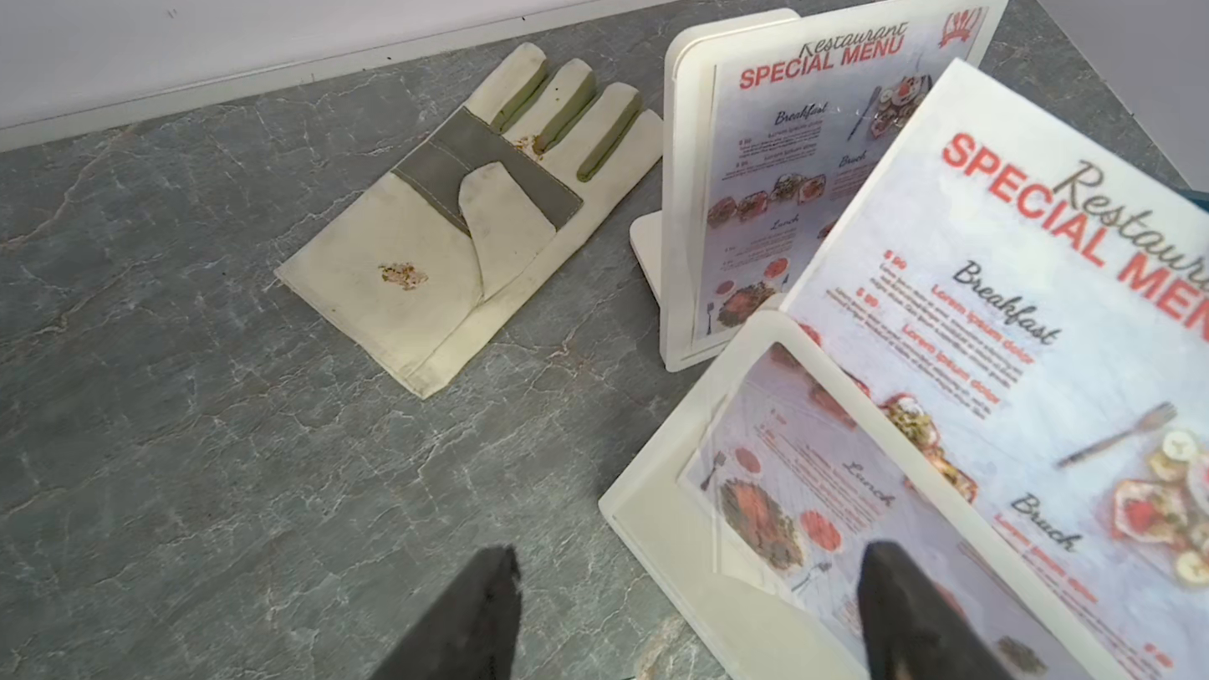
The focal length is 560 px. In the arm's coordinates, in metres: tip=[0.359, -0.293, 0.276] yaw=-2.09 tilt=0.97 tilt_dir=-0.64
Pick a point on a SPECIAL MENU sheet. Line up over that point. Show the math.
SPECIAL MENU sheet: pixel (1085, 373)
Spot straight below the gripper: (602, 581)
Gap right in the picture ≈ 0.098 m
Gap up in the picture ≈ 0.040 m
Picture right, in the arm's axes = (cos(yaw), sin(yaw)) = (cos(-2.09), sin(-2.09)) = (-0.496, -0.868)
Picture up, in the arm's axes = (-sin(yaw), cos(yaw)) = (0.868, -0.496)
Move = gap right × picture right + gap up × picture up = 0.098 × (-0.496, -0.868) + 0.040 × (0.868, -0.496) = (-0.014, -0.105) m
Goal = tip + move = (0.359, -0.293) + (-0.014, -0.105) = (0.345, -0.398) m
Length of the move = √((-0.014)² + (-0.105)²) = 0.106 m
Lined up before the move (within 0.02 m)? 0.106 ≥ 0.02, so no
